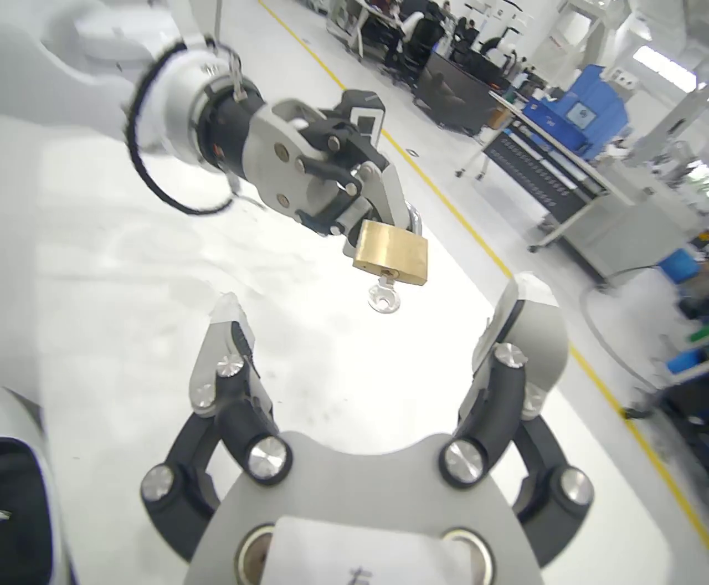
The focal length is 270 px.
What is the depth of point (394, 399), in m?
0.321
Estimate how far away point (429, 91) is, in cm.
359.6
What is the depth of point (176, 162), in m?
0.410
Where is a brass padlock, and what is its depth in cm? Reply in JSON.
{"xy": [388, 250], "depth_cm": 15.2}
